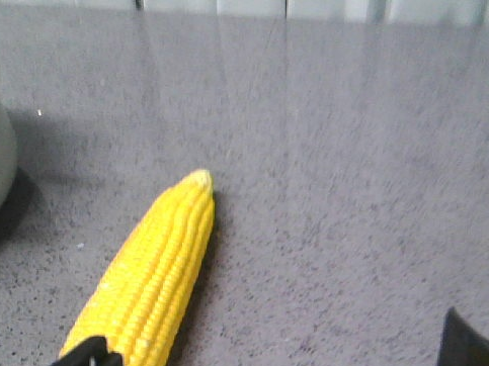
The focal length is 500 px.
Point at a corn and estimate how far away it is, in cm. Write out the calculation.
Position in the image: (136, 307)
Edge pixels: (113, 261), (187, 303)
Span in the image = √((187 − 113)² + (303 − 261)²) = 85 px
Physical span ≈ 4.7 cm
Distance from the camera = focal length × physical span ÷ span in the image = 500 × 4.7 ÷ 85 = 27.6 cm
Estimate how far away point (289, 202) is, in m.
0.379
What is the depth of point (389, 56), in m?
0.553
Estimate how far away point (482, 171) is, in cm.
40.4
